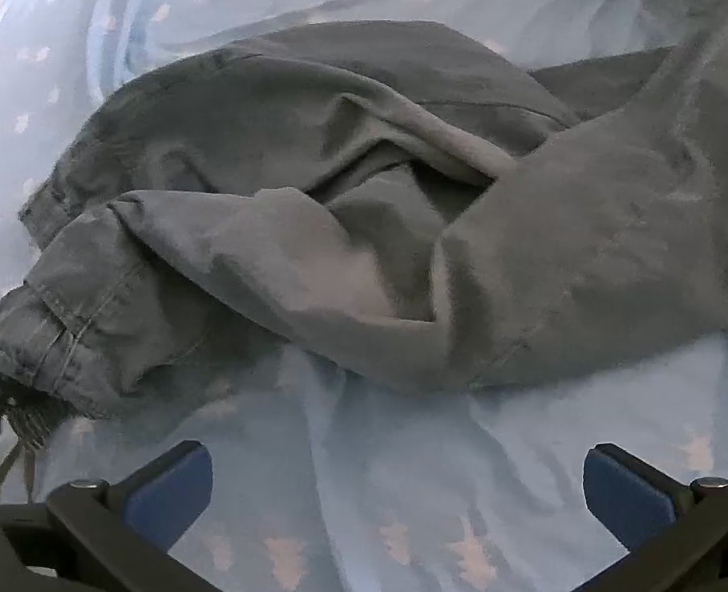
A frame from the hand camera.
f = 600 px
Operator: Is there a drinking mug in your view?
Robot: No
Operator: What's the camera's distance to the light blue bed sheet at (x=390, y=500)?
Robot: around 31.4 centimetres
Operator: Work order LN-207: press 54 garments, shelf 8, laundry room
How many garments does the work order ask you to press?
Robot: 54 garments
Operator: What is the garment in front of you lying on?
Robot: It is lying on a light blue patterned sheet.
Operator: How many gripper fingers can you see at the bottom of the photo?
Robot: Two
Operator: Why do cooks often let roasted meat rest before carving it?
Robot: Resting helps the meat hold on to its juices when it is cut.
